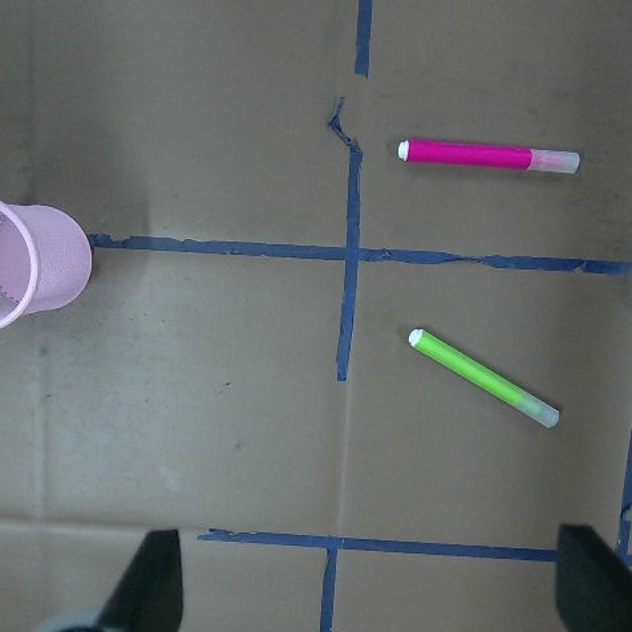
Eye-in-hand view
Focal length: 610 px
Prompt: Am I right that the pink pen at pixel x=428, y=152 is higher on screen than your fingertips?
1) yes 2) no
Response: 1

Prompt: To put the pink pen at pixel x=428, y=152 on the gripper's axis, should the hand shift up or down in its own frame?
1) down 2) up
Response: 2

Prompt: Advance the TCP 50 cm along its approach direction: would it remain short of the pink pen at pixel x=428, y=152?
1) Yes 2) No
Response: 2

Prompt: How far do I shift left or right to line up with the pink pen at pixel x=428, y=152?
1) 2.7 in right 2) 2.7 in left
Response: 1

